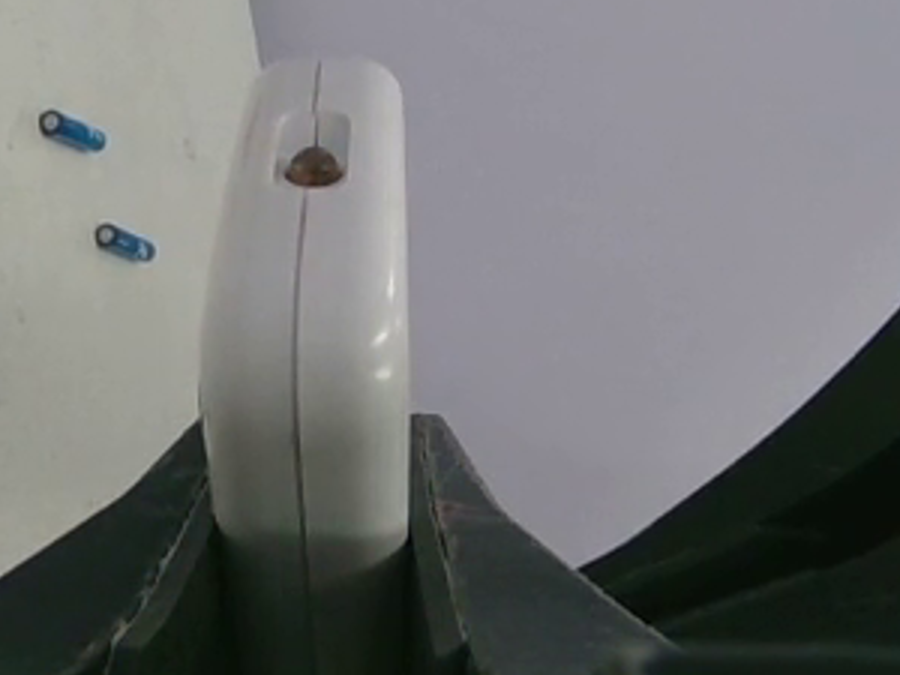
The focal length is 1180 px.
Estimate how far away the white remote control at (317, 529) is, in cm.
9.5
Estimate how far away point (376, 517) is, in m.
0.097
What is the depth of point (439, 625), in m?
0.080
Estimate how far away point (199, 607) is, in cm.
8.9
